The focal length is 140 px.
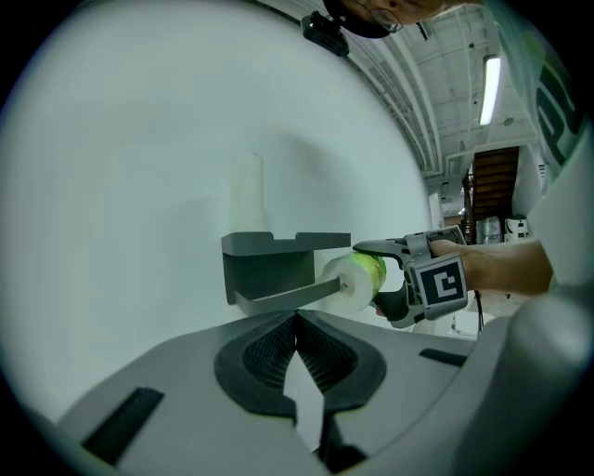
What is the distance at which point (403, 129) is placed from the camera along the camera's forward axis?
1.618 m

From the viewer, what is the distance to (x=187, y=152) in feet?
0.517

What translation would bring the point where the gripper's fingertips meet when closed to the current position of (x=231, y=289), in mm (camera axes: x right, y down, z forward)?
(-105, 24, 78)

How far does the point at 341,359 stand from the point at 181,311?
0.204 meters

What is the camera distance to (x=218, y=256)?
182 mm

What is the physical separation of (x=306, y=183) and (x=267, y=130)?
0.441ft

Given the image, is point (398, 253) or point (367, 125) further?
point (367, 125)

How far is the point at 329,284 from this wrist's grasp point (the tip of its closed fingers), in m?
0.088

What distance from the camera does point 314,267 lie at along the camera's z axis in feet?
0.927

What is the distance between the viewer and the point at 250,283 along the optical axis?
0.206m

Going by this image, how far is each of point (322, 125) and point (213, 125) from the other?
29.4 centimetres

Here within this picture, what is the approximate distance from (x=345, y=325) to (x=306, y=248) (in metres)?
0.090

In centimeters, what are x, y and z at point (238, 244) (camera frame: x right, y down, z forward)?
(-5.1, 0.6, 11.6)

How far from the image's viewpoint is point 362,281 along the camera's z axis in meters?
0.196

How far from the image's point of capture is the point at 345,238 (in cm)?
19.6

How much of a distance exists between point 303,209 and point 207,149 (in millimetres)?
200

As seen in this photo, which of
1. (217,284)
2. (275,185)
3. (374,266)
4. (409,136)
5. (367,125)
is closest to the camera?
(217,284)

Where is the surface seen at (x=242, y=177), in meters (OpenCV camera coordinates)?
(-0.062, -0.067, 0.144)

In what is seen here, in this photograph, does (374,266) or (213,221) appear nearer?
(213,221)

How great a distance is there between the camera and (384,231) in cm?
49.5

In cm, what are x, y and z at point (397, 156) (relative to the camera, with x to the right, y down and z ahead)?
(73.3, -59.2, 81.7)

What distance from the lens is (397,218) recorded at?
61.3 centimetres

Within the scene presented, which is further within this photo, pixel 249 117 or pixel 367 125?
pixel 367 125

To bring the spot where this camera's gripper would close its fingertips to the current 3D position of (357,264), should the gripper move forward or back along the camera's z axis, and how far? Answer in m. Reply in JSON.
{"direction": "forward", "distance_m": 0.090}

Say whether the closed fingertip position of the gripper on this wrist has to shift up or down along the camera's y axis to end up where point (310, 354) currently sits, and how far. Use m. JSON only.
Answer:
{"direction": "down", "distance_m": 0.030}

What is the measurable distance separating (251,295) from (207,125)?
28.7cm

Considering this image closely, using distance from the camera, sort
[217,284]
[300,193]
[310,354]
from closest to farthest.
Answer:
[310,354] → [217,284] → [300,193]
